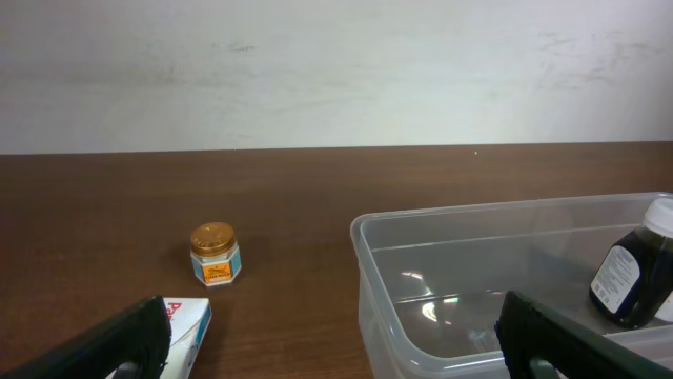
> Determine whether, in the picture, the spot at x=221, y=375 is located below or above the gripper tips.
below
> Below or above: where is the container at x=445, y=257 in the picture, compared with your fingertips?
above
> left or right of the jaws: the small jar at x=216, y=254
left
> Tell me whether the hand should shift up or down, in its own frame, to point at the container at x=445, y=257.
down
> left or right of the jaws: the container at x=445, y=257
right
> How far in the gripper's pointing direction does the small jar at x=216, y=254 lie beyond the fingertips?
7.0 in
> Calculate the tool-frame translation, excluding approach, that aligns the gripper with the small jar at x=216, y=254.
4.3 in to the left and 4.5 in down
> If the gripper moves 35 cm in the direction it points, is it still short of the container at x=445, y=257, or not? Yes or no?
no
